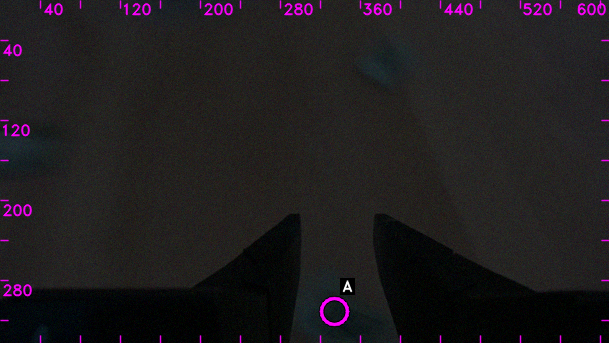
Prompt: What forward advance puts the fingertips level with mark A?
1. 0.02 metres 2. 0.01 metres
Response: 1

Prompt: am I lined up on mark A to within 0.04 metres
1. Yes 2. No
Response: 2

